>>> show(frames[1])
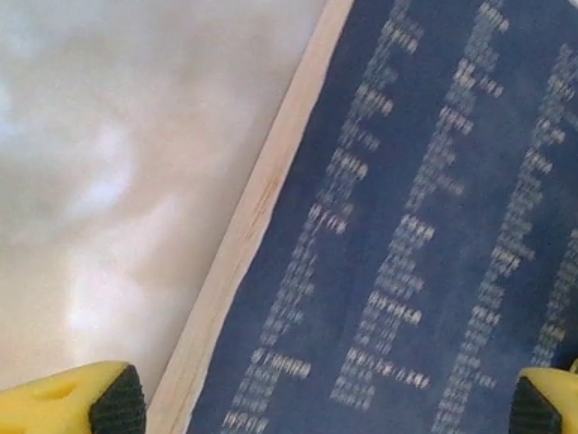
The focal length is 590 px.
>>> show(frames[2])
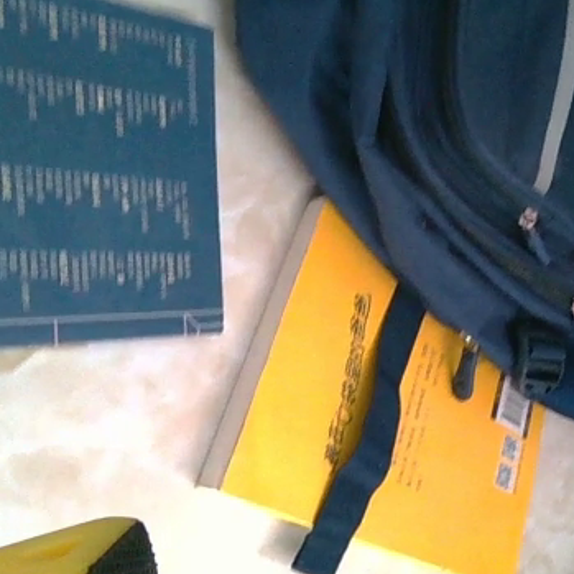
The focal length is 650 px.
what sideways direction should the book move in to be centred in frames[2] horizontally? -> right
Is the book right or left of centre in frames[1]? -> right
